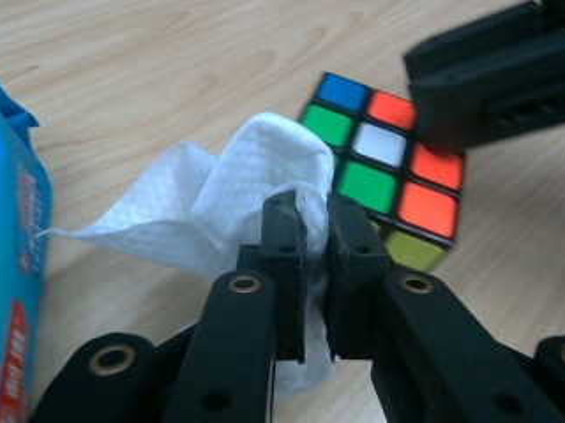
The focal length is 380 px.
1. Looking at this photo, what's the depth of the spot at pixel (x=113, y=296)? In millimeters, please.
140 millimeters.
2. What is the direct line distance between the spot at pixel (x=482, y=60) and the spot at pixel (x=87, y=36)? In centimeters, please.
21.4 centimeters.
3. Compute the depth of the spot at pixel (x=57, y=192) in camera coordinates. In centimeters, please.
16.1 centimeters.
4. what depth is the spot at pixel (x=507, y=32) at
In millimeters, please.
120 millimeters.
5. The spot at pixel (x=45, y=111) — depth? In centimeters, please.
18.6 centimeters.
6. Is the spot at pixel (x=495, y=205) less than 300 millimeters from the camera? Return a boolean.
True
